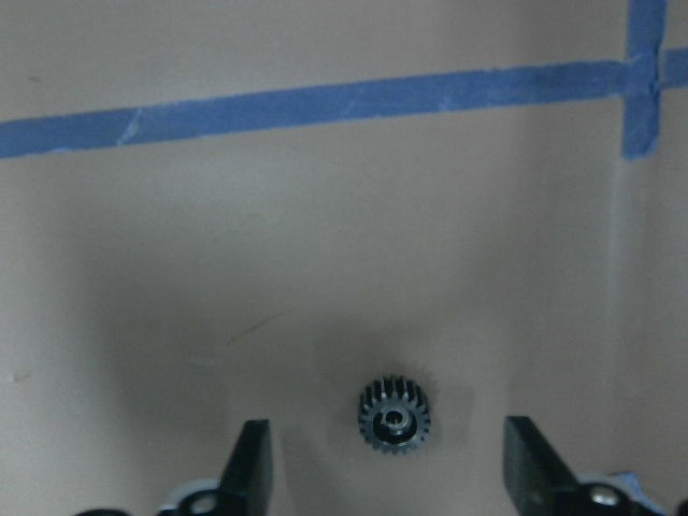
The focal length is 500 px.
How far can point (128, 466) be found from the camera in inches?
6.68

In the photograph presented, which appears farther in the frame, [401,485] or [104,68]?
[401,485]

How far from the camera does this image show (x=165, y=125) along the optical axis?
5.52 inches

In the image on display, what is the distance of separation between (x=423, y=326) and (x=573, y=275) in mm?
47

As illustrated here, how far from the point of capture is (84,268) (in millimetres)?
152

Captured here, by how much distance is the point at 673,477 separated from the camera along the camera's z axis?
0.538ft

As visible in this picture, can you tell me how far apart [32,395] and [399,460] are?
123 millimetres

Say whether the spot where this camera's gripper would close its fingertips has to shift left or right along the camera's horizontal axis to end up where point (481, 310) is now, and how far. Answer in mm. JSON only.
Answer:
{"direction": "right", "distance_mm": 28}

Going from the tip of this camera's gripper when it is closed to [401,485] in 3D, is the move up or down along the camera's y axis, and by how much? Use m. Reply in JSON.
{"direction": "down", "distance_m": 0.019}

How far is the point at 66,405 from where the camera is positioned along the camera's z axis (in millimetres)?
164

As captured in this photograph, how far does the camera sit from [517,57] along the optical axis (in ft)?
0.435

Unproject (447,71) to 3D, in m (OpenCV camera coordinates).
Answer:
(0.027, -0.051, 0.134)

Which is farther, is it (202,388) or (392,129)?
(202,388)

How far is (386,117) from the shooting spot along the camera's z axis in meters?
0.138

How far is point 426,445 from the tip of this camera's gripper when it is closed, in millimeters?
15

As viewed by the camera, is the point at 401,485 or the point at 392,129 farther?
the point at 401,485

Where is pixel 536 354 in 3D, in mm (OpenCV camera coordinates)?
(59, 29, 154)

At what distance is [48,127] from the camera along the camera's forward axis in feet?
0.464

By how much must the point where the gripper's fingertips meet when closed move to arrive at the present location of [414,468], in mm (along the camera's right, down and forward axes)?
(10, 12, 6)

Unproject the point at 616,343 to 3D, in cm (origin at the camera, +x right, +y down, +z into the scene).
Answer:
(8.3, 2.6, 15.3)

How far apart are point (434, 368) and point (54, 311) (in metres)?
0.121

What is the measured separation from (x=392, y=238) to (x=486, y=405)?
2.47 inches

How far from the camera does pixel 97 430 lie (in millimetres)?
167

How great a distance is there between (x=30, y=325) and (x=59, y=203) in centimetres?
4.2

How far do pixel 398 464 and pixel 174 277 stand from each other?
0.095m
